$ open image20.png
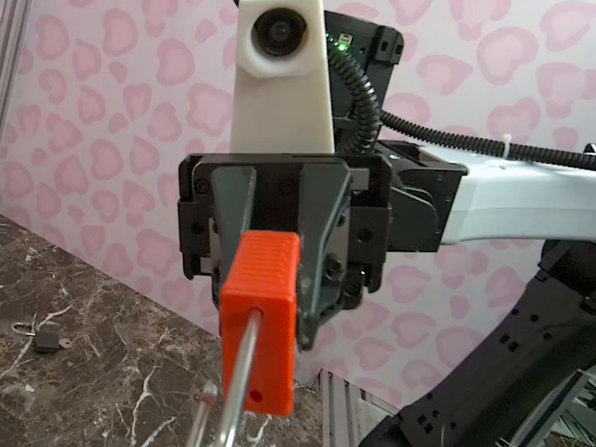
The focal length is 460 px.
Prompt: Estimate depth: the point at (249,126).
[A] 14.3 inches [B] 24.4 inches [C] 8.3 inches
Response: C

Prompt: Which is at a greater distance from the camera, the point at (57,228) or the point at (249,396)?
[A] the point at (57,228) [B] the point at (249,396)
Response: A

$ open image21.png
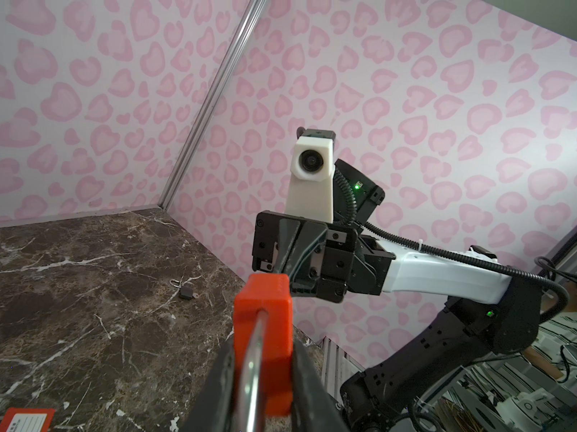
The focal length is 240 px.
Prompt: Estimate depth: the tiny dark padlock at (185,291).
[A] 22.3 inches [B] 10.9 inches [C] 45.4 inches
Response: A

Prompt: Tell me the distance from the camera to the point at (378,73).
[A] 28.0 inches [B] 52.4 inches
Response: A

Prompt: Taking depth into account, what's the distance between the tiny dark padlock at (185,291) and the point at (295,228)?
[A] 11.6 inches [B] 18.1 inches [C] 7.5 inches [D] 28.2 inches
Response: B

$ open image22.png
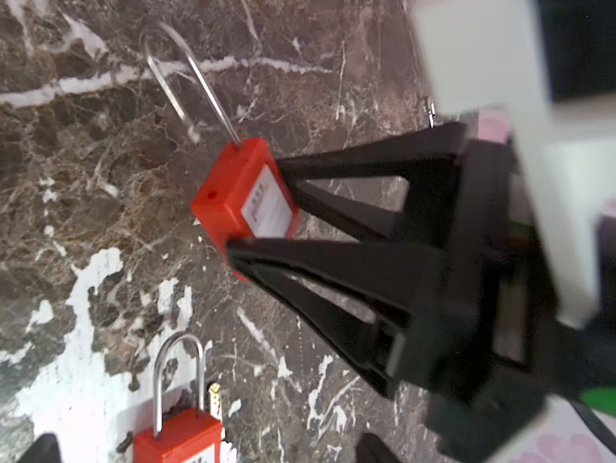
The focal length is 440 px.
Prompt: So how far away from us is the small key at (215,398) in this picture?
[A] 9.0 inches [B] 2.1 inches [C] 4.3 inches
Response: A

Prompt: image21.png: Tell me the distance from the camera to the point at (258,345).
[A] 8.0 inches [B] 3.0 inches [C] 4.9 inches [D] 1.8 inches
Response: B

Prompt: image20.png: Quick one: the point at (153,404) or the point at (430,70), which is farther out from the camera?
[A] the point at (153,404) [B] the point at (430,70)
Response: B

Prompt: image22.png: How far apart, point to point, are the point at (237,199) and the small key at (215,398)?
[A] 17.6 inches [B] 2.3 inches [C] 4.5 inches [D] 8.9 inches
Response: C

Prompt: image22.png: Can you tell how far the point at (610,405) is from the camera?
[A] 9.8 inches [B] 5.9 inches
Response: B

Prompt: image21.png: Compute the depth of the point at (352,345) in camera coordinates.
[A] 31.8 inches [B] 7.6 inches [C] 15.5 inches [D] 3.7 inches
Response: A

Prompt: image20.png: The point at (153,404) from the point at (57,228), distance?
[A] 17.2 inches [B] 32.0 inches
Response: A

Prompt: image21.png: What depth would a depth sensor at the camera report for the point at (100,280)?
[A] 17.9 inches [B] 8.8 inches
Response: A

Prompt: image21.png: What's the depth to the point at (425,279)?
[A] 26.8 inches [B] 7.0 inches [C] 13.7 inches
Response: C

